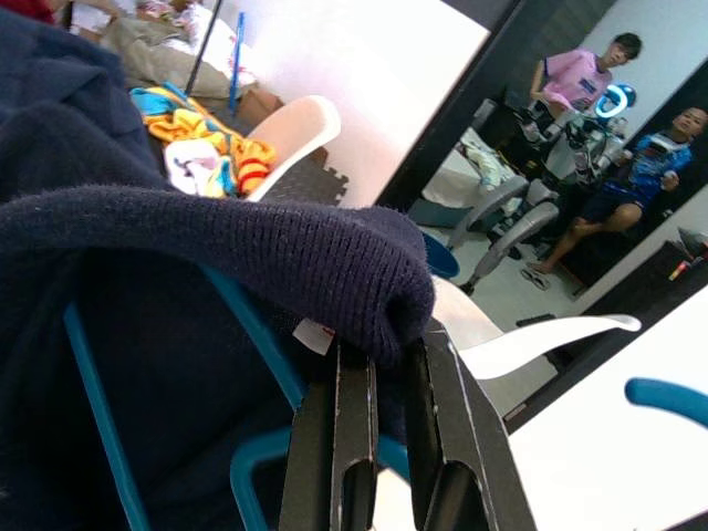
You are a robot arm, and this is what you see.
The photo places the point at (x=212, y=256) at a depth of 8.6 cm.
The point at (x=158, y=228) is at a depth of 8.8 cm.
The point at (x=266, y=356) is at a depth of 10.8 cm.
